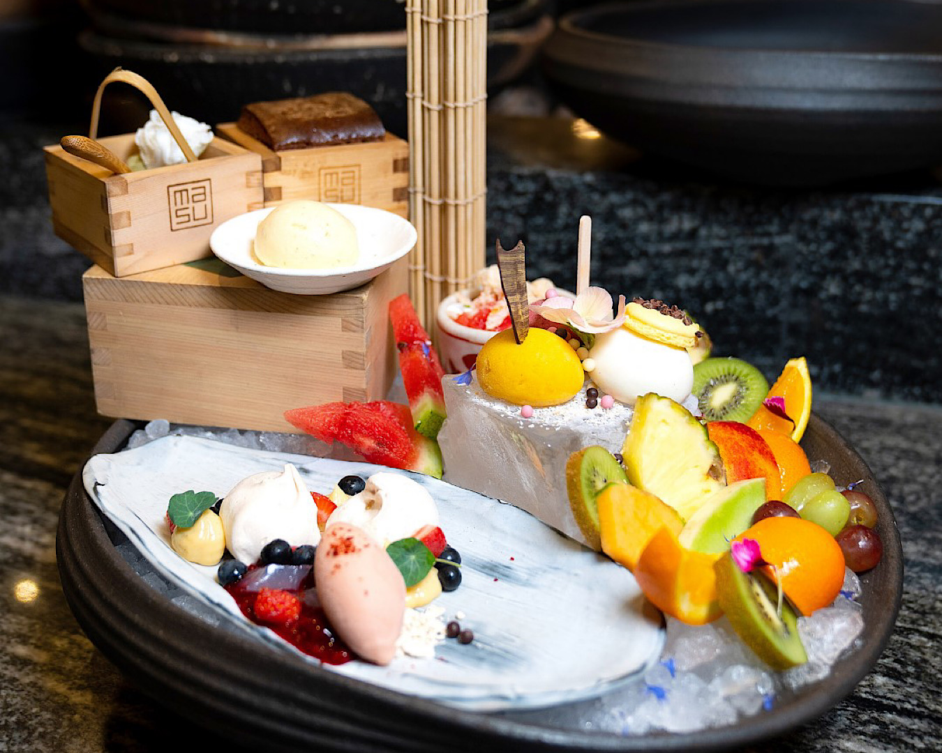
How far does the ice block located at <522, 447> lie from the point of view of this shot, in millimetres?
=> The ice block located at <522, 447> sits about 749mm away.
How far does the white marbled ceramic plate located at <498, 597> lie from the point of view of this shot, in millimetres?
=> The white marbled ceramic plate located at <498, 597> sits about 703mm away.
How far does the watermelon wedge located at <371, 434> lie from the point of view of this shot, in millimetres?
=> The watermelon wedge located at <371, 434> sits about 796mm away.
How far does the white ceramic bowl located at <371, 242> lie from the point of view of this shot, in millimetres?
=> The white ceramic bowl located at <371, 242> sits about 835mm away.
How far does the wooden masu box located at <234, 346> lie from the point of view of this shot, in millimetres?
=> The wooden masu box located at <234, 346> sits about 818mm away.
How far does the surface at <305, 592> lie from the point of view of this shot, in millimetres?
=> The surface at <305, 592> sits about 691mm away.
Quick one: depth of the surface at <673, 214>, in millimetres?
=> Around 1115mm.
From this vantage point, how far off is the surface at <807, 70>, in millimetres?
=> Roughly 1020mm.
